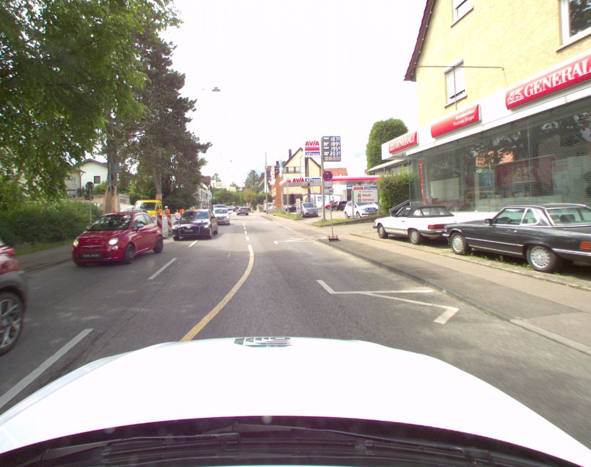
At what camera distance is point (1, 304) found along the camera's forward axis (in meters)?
3.47

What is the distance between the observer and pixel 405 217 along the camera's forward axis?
12.8m

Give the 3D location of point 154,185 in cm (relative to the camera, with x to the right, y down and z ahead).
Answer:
(-2127, -712, 4929)

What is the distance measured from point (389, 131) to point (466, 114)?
216 feet

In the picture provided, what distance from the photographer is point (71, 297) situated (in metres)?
5.65

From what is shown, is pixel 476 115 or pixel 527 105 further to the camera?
pixel 476 115

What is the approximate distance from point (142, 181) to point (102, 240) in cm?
3809

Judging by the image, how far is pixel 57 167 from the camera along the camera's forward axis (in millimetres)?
14602

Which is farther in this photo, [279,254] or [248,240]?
[248,240]

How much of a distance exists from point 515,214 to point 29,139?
49.9 feet

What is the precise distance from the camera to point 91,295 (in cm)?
583

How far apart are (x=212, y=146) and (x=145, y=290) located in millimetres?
24612

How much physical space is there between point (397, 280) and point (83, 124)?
12.1m

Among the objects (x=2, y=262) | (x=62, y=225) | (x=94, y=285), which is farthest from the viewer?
(x=62, y=225)

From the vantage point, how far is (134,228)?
10.0 meters

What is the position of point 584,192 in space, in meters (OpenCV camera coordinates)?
(6.64, -0.99, 8.82)

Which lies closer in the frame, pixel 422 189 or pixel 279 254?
pixel 279 254

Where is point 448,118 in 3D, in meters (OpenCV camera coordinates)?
(4.69, -3.57, 11.17)

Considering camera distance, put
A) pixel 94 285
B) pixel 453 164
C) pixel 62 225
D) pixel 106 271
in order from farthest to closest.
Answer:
pixel 453 164, pixel 62 225, pixel 106 271, pixel 94 285

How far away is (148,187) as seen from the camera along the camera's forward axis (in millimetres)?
43575

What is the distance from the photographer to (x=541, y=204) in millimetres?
8008

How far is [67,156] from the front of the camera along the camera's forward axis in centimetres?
1426

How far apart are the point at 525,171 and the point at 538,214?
3.75 metres
